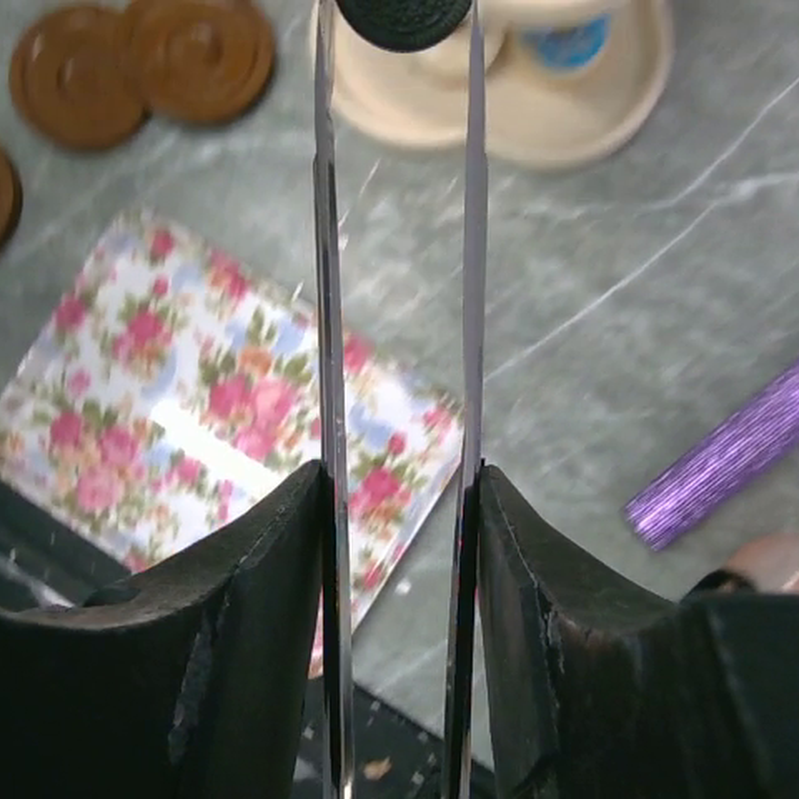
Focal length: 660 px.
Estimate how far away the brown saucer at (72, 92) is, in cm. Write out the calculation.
Real size ≈ 8.1 cm
Edge pixels: (12, 97), (120, 68)
Apparent size = sqrt((120 - 12)^2 + (97 - 68)^2) = 112 px
Depth = focal length * real size / apparent size = 660 * 8.1 / 112 = 47.7 cm
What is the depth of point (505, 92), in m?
0.456
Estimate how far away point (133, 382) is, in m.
0.465
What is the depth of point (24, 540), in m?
0.464
